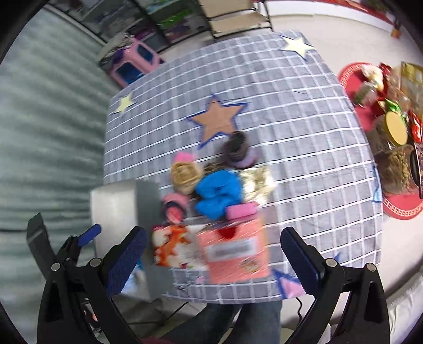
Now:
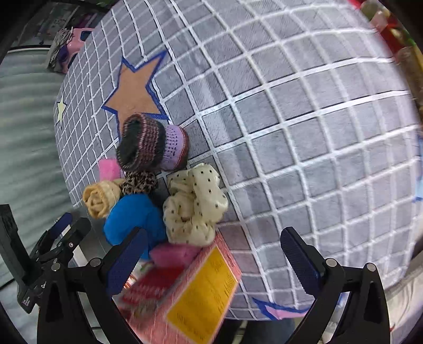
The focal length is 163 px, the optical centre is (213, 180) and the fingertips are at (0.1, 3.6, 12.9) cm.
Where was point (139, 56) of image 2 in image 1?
[227, 98]
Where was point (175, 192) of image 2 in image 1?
[245, 178]
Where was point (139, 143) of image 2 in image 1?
[241, 146]
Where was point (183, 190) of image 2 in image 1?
[251, 178]
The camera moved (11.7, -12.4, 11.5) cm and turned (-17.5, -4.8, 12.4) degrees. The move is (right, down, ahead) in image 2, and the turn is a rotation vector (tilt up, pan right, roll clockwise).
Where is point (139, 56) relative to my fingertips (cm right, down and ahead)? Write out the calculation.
Same point in image 1: (227, 98)
Lens distortion: too large to triangulate
Depth by eye ≈ 17.2 cm
Right of the camera ≈ -11.0 cm
Down from the camera ≈ -18.5 cm
Offset = (right, down, depth) - fingertips = (-11.0, -18.5, 17.2) - (0.1, 3.6, 12.9) = (-11.1, -22.1, 4.3) cm
Between the fingers? no
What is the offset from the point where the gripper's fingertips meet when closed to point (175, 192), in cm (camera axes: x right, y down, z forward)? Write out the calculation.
Same point in image 1: (245, 178)
Lens distortion: small
Without the rotation = (245, 178) rotated by (17.5, 4.8, -12.4) degrees = (255, 117)
Shift in x = 255 - 175 = 80 px
Pixels from centre = 255 - 213 = 42 px
Depth = (focal length × move right - pixels from centre × move ahead) / shift = (163 × 11.7 - 42 × 11.5) / 80 = (1907.1 - 483) / 80 = 1424.1 / 80 = 17.8 cm
Right of the camera = (x - centre x) × depth / focal length = (175 - 213) × 17.8 / 163 = -4.1 cm
Down from the camera = (y - centre y) × depth / focal length = (192 - 180) × 17.8 / 163 = 1.3 cm
Offset = (right, down, depth) - fingertips = (-4.1, 1.3, 17.8) - (0.1, 3.6, 12.9) = (-4.2, -2.3, 4.9) cm
Between the fingers? no
